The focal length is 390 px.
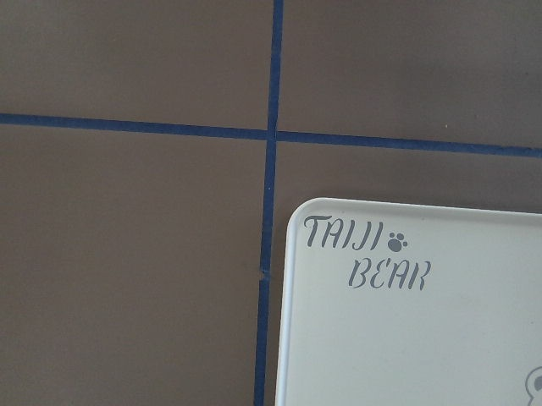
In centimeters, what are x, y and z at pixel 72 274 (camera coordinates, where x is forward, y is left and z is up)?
(37.0, 18.7, -6.5)

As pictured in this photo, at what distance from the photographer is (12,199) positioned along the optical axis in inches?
14.49

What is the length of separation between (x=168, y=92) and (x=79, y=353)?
0.26 meters

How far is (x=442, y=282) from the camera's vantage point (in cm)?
39.3

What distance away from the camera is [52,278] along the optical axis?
1.211ft

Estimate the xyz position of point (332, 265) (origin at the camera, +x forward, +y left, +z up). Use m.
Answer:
(0.385, -0.060, -0.059)

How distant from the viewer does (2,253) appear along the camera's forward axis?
0.37 m

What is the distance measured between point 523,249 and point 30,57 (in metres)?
0.52

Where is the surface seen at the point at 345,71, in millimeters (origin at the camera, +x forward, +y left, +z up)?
(391, -74, 133)

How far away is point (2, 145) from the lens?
1.209 feet

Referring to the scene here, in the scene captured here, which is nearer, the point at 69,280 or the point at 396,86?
the point at 69,280

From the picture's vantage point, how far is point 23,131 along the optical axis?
0.37 m

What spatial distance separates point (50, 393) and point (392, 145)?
1.330 feet

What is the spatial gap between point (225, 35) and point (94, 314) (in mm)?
296

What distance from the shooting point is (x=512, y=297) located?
397 millimetres

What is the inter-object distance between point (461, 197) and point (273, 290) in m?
0.21

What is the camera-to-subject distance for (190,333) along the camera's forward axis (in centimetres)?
37.7

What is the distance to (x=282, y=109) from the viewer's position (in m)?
0.39

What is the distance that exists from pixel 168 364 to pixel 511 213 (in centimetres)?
36.8
